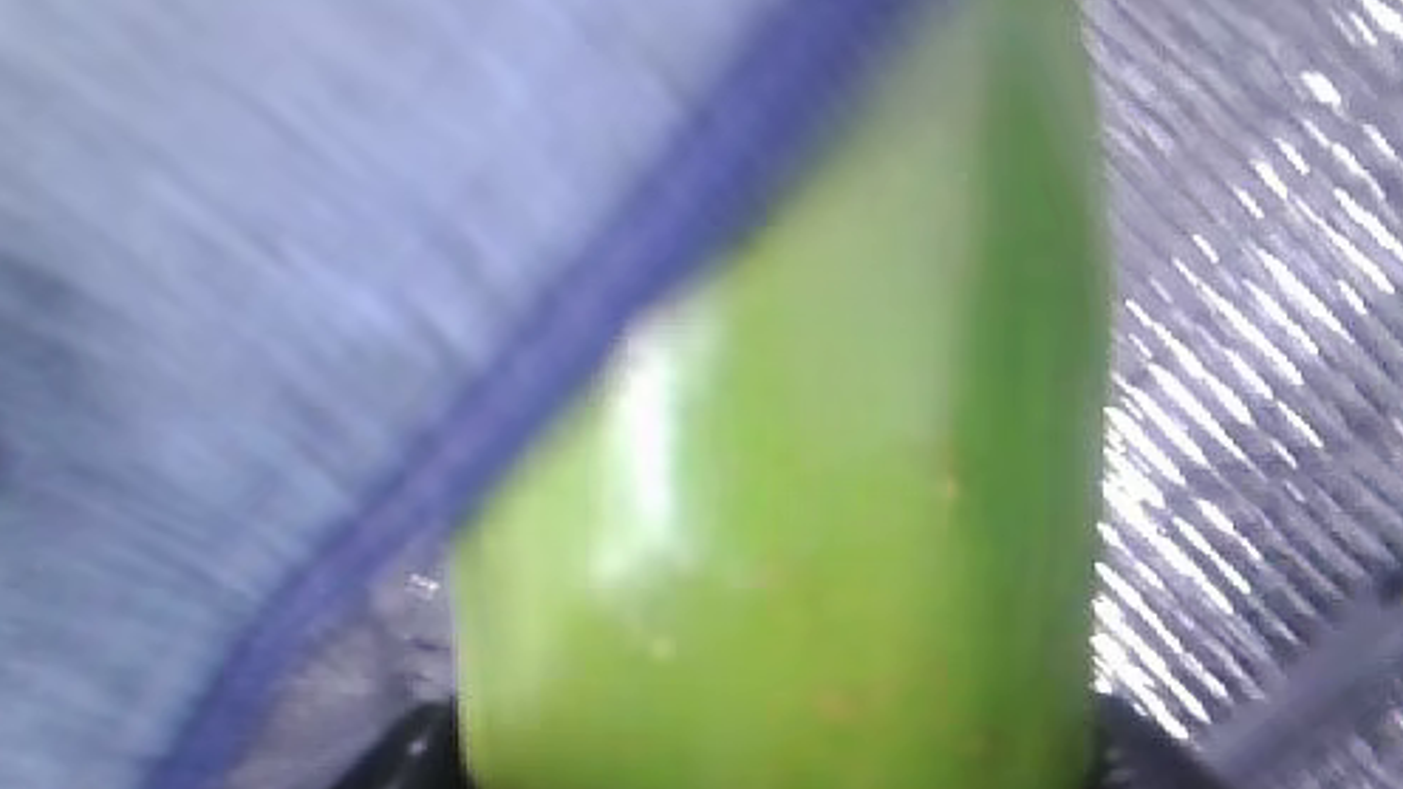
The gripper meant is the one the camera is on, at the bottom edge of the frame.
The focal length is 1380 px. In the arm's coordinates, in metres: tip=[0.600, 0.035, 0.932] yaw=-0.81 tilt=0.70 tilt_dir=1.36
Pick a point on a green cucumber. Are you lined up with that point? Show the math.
Green cucumber: pixel (796, 660)
Spot straight below the gripper: (759, 782)
Offset right in the picture ≈ 0.013 m
Offset up in the picture ≈ 0.010 m
Picture right, in the arm's axes = (cos(yaw), sin(yaw)) = (cos(-0.81), sin(-0.81)) = (0.689, -0.724)
Picture up, in the arm's axes = (-sin(yaw), cos(yaw)) = (0.724, 0.689)
Move = offset right × picture right + offset up × picture up = 0.013 × (0.689, -0.724) + 0.010 × (0.724, 0.689) = (0.016, -0.003) m
Goal = tip + move = (0.600, 0.035) + (0.016, -0.003) = (0.616, 0.032) m
Length of the move = √(0.016² + (-0.003)²) = 0.016 m
Lined up (within 0.02 m)? 0.016 < 0.02, so yes
